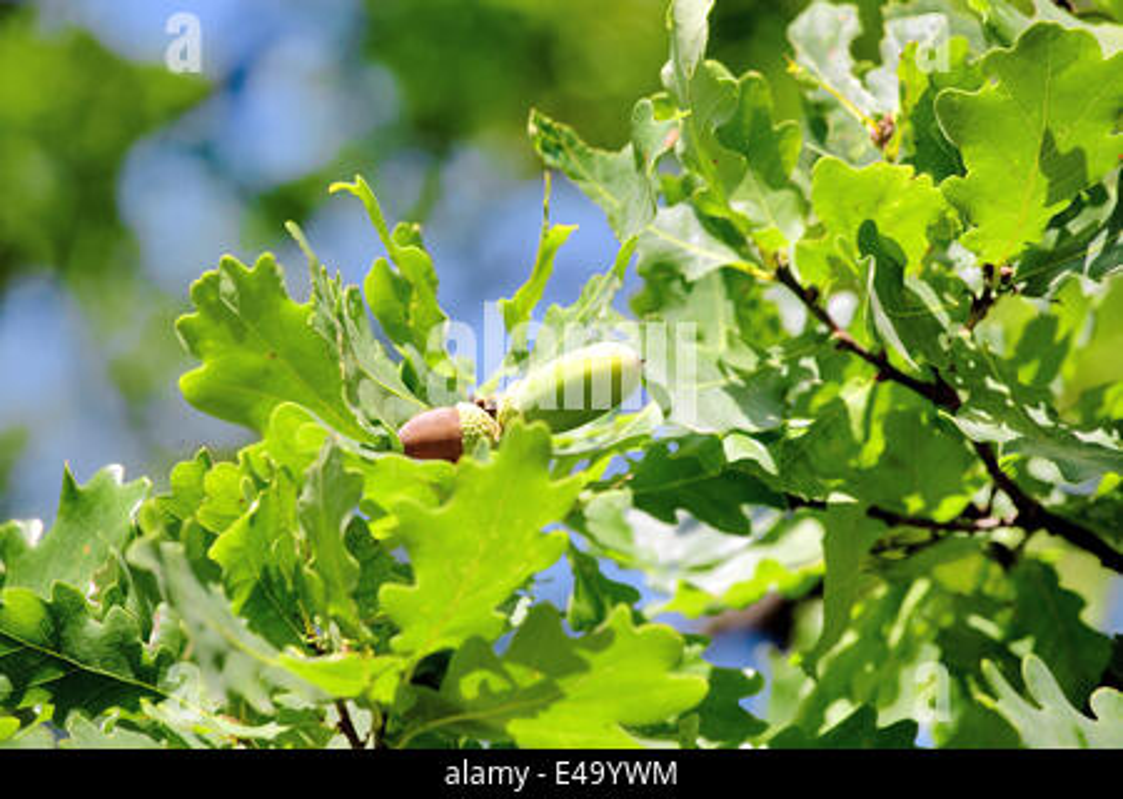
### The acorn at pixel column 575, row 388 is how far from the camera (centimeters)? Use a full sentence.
From the viewpoint of this photo, the acorn at pixel column 575, row 388 is 37.7 cm away.

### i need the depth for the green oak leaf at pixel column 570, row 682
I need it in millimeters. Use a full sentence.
The distance between the lens and the green oak leaf at pixel column 570, row 682 is 325 mm.

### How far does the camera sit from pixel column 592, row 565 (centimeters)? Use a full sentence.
The distance from the camera to pixel column 592, row 565 is 41.9 cm.

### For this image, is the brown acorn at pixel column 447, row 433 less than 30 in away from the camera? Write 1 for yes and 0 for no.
1

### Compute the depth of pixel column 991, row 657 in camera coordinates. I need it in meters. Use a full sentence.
The z-distance from the camera to pixel column 991, row 657 is 0.450 m.

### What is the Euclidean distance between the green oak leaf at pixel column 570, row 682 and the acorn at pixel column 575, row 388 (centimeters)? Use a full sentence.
Measured in 3D, the distance from the green oak leaf at pixel column 570, row 682 to the acorn at pixel column 575, row 388 is 7.3 cm.

